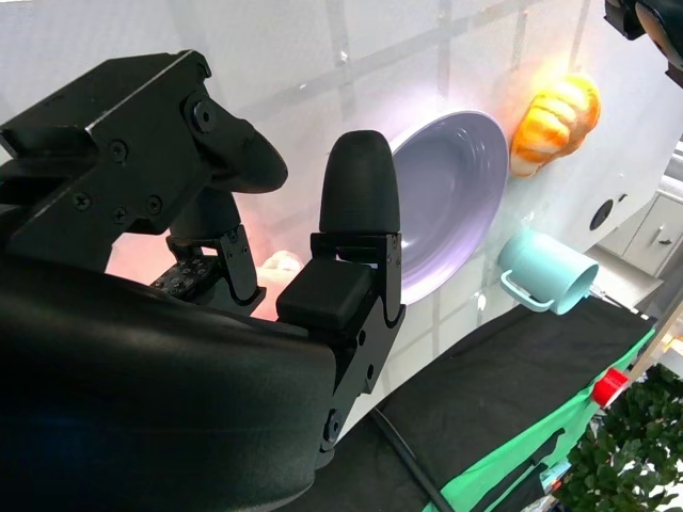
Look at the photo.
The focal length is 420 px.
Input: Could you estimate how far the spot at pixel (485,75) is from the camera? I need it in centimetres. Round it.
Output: 35 centimetres
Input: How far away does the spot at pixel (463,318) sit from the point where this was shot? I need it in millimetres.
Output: 593 millimetres
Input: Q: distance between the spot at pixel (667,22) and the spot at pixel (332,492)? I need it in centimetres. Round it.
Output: 84 centimetres
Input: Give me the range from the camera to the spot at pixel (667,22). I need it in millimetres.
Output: 205 millimetres
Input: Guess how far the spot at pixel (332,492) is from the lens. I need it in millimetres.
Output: 800 millimetres
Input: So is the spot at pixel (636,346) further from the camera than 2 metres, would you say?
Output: no
